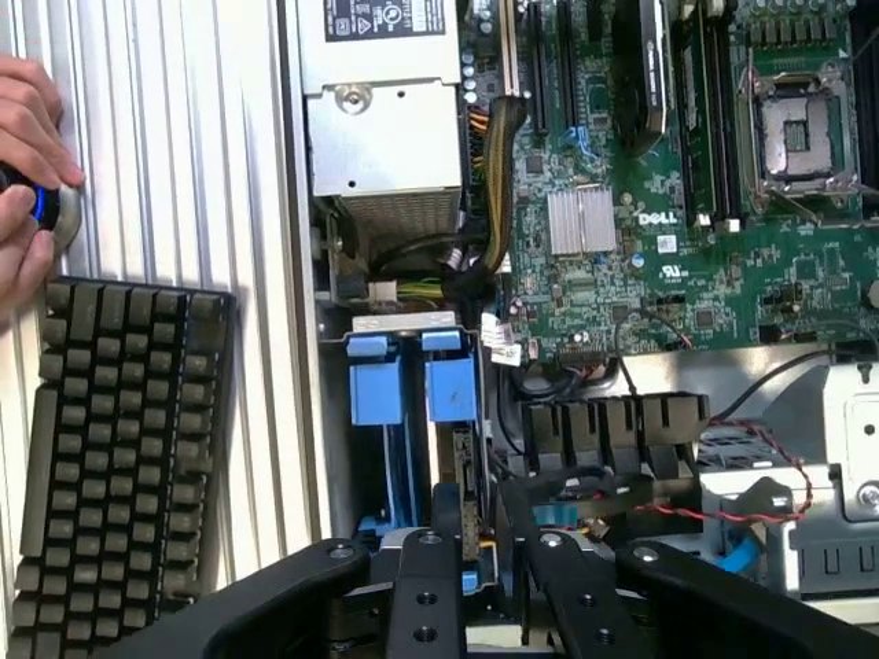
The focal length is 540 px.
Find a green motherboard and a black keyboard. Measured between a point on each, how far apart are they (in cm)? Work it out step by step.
Green motherboard: at (761, 264), depth ≈ 37.5 cm
Black keyboard: at (129, 408), depth ≈ 36.2 cm
Offset in the image plane ≈ 44.5 cm
Depth offset = 37.5 − 36.2 = 1.3 cm
Straight-line distance = √(offset in the image plane² + depth offset²) = √(44.5² + 1.3²) = 44.5 cm
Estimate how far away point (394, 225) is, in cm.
28.7
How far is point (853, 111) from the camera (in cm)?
37.3
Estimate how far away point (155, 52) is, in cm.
39.7
